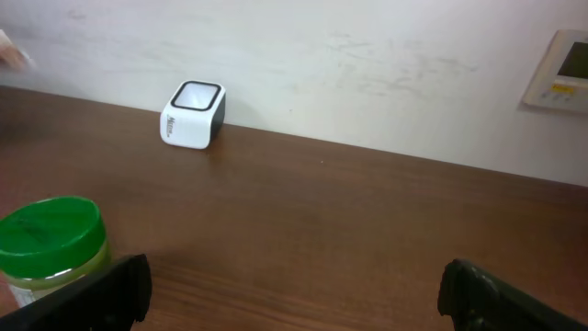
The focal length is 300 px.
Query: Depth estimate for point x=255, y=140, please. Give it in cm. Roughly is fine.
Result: 59
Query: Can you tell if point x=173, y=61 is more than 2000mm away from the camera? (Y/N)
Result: N.
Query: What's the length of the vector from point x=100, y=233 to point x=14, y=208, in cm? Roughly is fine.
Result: 21
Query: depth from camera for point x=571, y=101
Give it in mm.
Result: 526
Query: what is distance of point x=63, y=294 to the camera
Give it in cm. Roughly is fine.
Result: 7
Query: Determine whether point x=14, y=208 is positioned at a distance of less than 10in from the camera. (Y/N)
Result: N.
